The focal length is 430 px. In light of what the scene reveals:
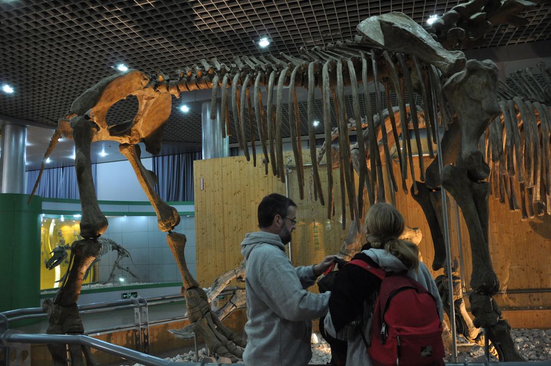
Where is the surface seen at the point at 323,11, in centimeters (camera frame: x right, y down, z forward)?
(73, -261, 646)

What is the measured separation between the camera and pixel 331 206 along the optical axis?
3.55 meters

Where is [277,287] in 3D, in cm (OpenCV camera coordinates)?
(1, 45, 182)

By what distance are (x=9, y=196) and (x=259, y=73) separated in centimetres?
801

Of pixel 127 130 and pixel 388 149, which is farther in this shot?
pixel 127 130

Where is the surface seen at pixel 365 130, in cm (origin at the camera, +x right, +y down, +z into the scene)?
(114, -66, 534)

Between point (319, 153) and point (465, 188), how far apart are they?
10.1 ft

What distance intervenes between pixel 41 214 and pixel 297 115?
29.7ft

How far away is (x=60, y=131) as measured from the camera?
14.4 feet

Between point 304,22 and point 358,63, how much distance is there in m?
3.40

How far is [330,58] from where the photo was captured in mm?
3807

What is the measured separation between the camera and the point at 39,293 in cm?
968

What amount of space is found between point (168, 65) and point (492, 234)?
6750mm

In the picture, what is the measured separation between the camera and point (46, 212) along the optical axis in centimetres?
1079

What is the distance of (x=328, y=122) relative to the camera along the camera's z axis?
11.4 feet

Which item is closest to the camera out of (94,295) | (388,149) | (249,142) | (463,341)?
(388,149)

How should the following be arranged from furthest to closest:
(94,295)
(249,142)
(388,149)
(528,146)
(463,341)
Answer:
(249,142) > (94,295) > (463,341) > (528,146) > (388,149)

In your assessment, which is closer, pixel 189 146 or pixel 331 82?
pixel 331 82

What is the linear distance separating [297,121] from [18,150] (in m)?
9.13

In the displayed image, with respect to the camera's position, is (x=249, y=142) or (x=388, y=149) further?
(x=249, y=142)

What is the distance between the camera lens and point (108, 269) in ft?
43.8

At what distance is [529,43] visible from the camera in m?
7.52

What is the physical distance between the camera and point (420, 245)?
761cm
